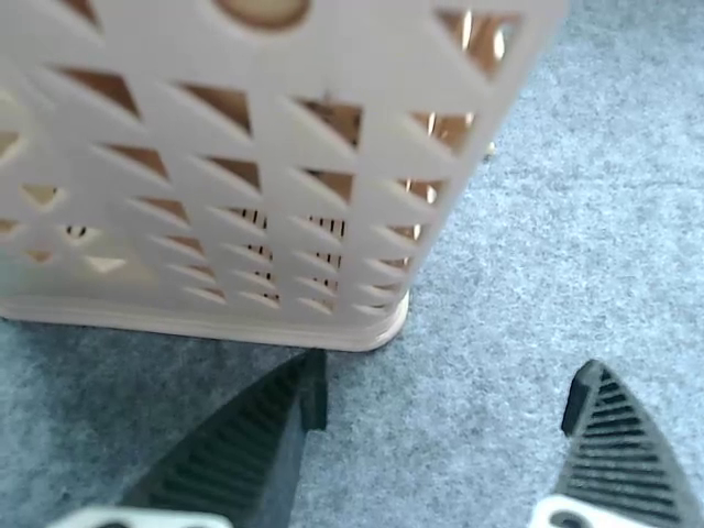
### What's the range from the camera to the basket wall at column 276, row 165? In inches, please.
3.4 in

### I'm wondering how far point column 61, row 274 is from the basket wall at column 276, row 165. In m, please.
0.093 m

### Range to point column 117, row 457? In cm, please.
15.4 cm

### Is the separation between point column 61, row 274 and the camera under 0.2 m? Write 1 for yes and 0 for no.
1

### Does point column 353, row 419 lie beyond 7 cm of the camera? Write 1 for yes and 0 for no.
1

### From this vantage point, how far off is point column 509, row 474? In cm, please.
16.3 cm

